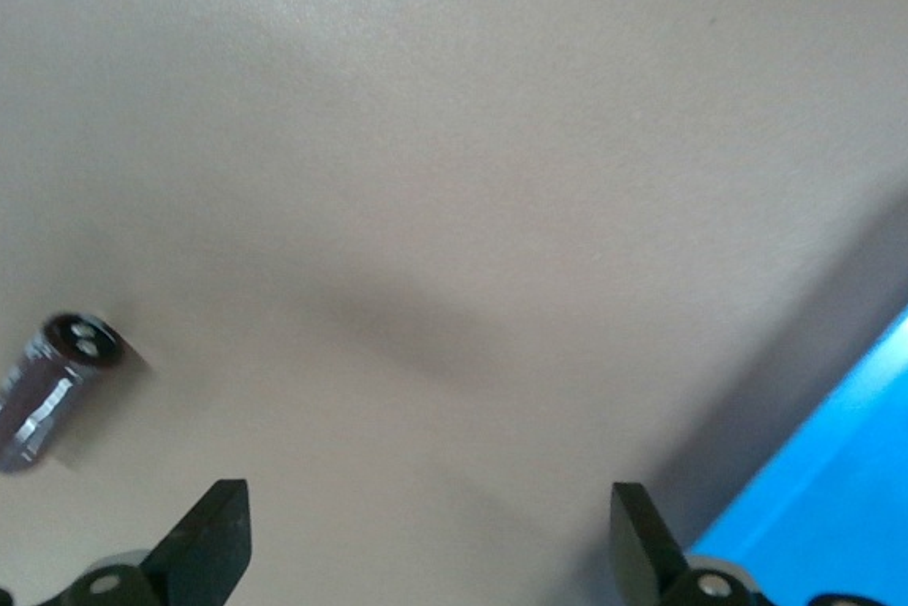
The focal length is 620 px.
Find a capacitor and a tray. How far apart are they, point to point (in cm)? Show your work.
Capacitor: at (45, 388), depth ≈ 22.6 cm
Tray: at (891, 435), depth ≈ 22.9 cm
Offset across the image ≈ 31.7 cm
Depth offset = 22.9 - 22.6 = 0.3 cm
Straight-line distance = √(offset across the image² + depth offset²) = √(31.7² + 0.3²) = 31.7 cm
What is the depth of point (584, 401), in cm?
23.8
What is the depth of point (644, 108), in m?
0.216
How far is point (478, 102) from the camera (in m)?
0.220
